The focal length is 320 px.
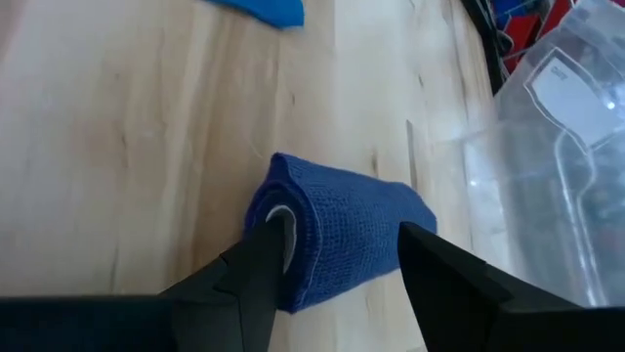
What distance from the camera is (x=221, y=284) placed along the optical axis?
62mm

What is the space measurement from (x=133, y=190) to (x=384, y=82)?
0.194 m

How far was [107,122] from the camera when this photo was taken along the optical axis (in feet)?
0.301

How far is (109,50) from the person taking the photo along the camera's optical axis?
0.315 feet

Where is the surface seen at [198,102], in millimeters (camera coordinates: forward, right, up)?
(116, -43, 27)

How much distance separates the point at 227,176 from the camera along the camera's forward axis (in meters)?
0.119

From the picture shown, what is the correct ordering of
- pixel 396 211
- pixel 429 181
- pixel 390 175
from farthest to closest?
1. pixel 429 181
2. pixel 390 175
3. pixel 396 211

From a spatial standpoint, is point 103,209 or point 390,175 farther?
point 390,175

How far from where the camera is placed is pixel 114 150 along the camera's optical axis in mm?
92

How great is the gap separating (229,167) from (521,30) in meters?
3.046

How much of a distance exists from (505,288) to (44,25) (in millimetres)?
130

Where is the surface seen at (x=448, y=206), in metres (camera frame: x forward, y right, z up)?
(0.287, 0.122, -0.027)

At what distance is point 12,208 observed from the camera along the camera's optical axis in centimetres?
7.3

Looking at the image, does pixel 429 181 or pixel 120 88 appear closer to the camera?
pixel 120 88

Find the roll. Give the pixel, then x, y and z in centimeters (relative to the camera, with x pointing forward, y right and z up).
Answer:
[336, 243], at (10.2, 0.7, -2.2)

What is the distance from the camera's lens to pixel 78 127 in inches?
3.39

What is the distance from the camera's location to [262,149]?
135 mm
